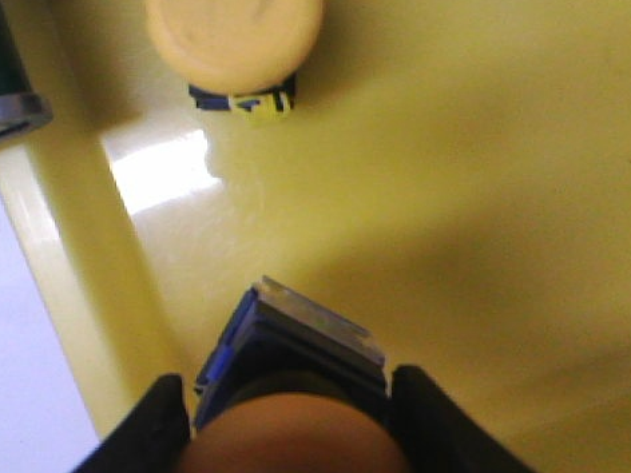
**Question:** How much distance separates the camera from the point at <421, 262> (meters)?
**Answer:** 0.221 m

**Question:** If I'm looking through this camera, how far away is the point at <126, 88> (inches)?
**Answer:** 8.2 in

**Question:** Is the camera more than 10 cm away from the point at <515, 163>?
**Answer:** yes

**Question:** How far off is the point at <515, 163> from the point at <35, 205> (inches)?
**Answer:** 5.9 in

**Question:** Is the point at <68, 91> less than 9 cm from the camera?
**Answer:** no

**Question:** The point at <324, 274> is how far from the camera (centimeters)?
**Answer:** 21.9 cm

